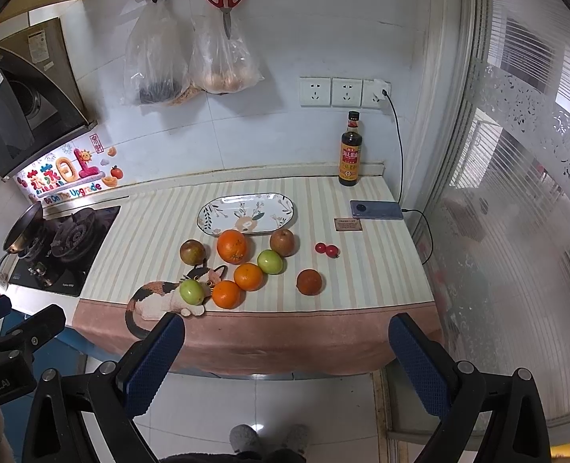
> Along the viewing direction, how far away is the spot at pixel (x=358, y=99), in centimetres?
61.7 centimetres
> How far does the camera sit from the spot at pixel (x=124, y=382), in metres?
0.059 metres
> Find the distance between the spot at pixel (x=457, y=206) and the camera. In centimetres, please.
55.0 centimetres
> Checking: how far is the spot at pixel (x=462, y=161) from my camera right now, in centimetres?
50.9 centimetres
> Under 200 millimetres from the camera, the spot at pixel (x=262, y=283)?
no
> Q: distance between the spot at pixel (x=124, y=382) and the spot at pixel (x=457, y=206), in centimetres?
73.0 centimetres
